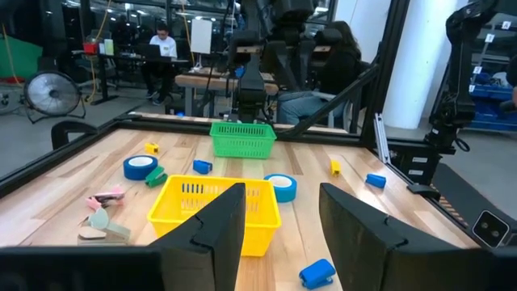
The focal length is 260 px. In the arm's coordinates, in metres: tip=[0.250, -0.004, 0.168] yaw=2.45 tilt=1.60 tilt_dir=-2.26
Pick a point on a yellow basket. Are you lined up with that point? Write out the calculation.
Yellow basket: pixel (180, 201)
Where the gripper would land if lowered vertically: below the image
Gap right in the image ≈ -0.115 m
Gap up in the image ≈ 0.245 m
Image right, in the arm's axes = (cos(yaw), sin(yaw)) = (cos(2.45), sin(2.45)) = (-0.770, 0.638)
Image up, in the arm's axes = (-sin(yaw), cos(yaw)) = (-0.638, -0.770)
Move = gap right × image right + gap up × image up = -0.115 × (-0.770, 0.638) + 0.245 × (-0.638, -0.770) = (-0.068, -0.262) m
New position = tip + move = (0.250, -0.004) + (-0.068, -0.262) = (0.182, -0.266) m
Distance to move = √((-0.068)² + (-0.262)²) = 0.271 m
Lined up (within 0.02 m)? 0.271 ≥ 0.02, so no
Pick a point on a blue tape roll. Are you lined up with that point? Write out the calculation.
Blue tape roll: pixel (284, 183)
Where the gripper would land if lowered vertically: below the image
Gap right in the image ≈ 0.047 m
Gap up in the image ≈ 0.329 m
Image right, in the arm's axes = (cos(yaw), sin(yaw)) = (cos(2.45), sin(2.45)) = (-0.770, 0.638)
Image up, in the arm's axes = (-sin(yaw), cos(yaw)) = (-0.638, -0.770)
Move = gap right × image right + gap up × image up = 0.047 × (-0.770, 0.638) + 0.329 × (-0.638, -0.770) = (-0.246, -0.223) m
New position = tip + move = (0.250, -0.004) + (-0.246, -0.223) = (0.004, -0.227) m
Distance to move = √((-0.246)² + (-0.223)²) = 0.332 m
Lined up (within 0.02 m)? 0.332 ≥ 0.02, so no
